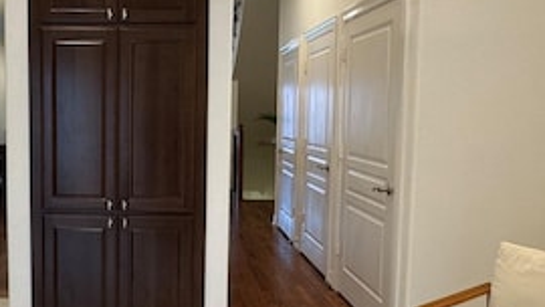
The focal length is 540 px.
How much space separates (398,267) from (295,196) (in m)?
2.41

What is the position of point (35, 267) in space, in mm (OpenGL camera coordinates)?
(-1298, -627, -2754)

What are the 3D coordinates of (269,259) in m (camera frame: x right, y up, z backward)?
(-0.07, -0.99, -5.13)

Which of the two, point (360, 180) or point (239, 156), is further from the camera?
point (239, 156)

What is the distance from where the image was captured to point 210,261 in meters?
2.94

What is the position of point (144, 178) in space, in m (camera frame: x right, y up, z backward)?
(-0.70, -0.14, -2.82)

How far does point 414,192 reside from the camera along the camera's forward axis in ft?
10.3

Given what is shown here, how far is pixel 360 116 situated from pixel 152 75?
161 cm

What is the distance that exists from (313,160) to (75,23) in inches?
110

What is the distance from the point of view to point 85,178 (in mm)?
2768

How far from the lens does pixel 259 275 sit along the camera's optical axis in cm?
463

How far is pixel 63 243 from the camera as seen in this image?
9.08 ft

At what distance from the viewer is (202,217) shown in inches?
114

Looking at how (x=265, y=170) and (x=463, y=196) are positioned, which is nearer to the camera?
(x=463, y=196)

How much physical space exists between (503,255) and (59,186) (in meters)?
2.15

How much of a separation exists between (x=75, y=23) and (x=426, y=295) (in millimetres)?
2396

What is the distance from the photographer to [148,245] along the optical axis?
285cm

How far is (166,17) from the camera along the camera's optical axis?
2.76m

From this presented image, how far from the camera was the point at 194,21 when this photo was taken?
2788 millimetres

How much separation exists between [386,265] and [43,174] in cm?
208

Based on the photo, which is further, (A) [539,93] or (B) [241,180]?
(B) [241,180]

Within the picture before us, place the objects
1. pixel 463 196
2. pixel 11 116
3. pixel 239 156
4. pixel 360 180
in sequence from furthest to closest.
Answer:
pixel 239 156 > pixel 360 180 > pixel 463 196 > pixel 11 116

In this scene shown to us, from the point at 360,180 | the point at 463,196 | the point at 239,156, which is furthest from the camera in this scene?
the point at 239,156
